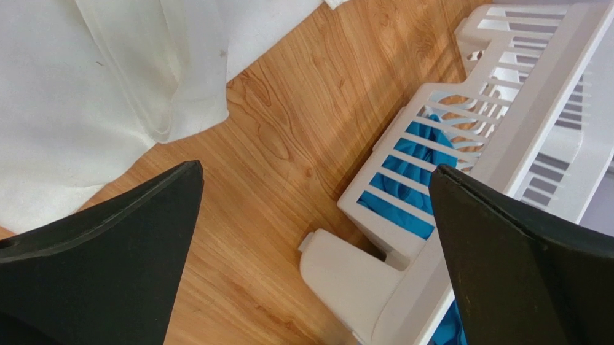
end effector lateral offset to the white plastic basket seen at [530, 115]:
right 7 inches
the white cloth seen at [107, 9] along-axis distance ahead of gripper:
3 inches
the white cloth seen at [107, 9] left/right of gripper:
left
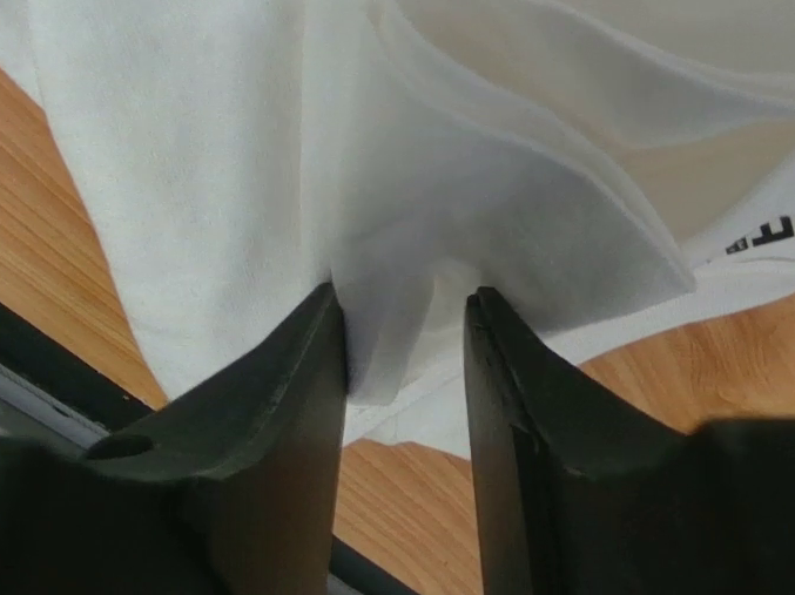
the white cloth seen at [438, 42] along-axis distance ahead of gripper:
1 inch
